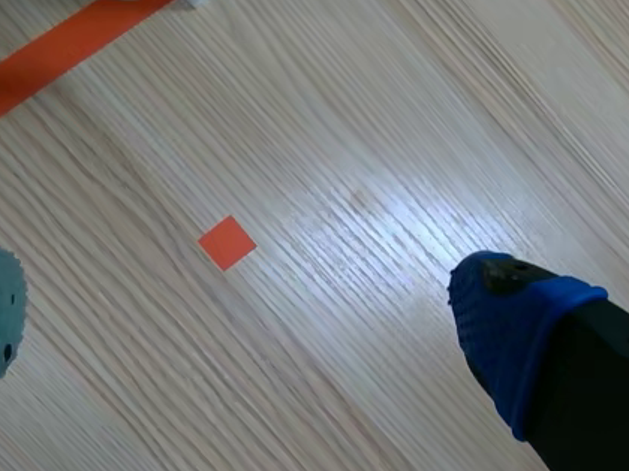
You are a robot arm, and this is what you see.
Wider than 3 cm? I mean the small orange-red square. Reply YES or NO.
NO
